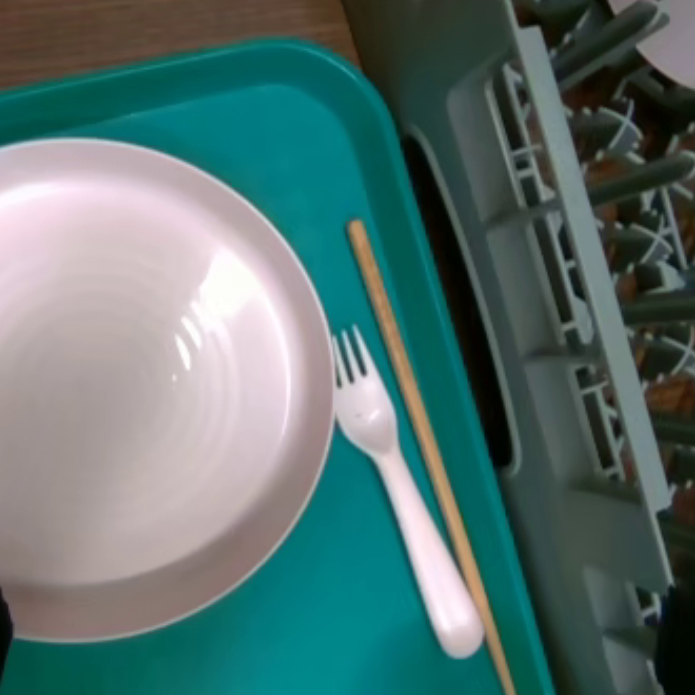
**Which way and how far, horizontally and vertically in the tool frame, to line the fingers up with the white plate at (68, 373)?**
Left: 0.103 m, then down: 0.047 m

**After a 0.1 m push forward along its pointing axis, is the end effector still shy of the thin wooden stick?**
Yes

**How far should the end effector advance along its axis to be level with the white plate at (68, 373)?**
0.166 m

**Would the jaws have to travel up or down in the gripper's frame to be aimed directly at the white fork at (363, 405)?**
Down

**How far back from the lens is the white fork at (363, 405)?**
0.292 m

